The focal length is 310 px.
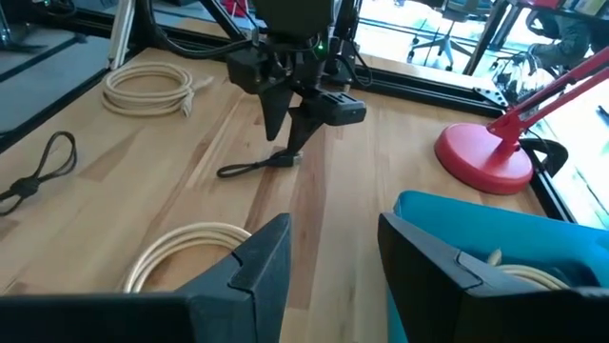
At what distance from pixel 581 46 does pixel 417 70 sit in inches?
104.89

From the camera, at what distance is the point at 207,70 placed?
590mm

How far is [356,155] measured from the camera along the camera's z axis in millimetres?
476

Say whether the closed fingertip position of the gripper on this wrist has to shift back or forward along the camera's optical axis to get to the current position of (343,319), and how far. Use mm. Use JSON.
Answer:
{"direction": "forward", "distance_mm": 189}

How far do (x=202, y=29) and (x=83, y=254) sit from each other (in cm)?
56.0

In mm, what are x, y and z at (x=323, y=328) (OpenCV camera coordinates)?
(12, 148, 289)

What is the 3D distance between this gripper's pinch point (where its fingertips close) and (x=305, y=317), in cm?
22.2

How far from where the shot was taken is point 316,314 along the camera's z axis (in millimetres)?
298

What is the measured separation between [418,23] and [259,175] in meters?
3.614

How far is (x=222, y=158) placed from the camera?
0.429 m

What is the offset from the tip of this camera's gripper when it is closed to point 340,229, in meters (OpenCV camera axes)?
(0.025, 0.051, 0.264)

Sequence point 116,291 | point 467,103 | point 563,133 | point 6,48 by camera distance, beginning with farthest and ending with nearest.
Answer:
point 563,133 > point 6,48 > point 467,103 > point 116,291

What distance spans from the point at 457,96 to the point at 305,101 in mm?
463

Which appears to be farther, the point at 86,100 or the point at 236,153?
the point at 86,100

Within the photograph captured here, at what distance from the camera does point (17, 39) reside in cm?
217.8

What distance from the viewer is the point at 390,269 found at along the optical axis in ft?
0.305

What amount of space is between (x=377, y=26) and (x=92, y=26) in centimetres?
333.0

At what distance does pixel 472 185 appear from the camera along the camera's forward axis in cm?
45.9

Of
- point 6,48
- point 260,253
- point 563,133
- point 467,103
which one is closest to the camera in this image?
point 260,253

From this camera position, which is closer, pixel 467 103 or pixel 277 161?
pixel 277 161

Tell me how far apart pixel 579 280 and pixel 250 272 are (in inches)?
17.92

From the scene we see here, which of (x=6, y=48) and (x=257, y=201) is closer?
(x=257, y=201)

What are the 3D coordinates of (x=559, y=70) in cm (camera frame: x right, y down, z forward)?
(220.2, -89.6, 269.4)

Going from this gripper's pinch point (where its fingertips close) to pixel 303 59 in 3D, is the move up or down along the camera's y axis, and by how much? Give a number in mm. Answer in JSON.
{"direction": "up", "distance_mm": 134}

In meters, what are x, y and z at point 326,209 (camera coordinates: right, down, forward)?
(0.021, 0.048, 0.392)

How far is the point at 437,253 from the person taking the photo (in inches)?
2.87

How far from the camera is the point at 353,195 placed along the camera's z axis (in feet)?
1.367
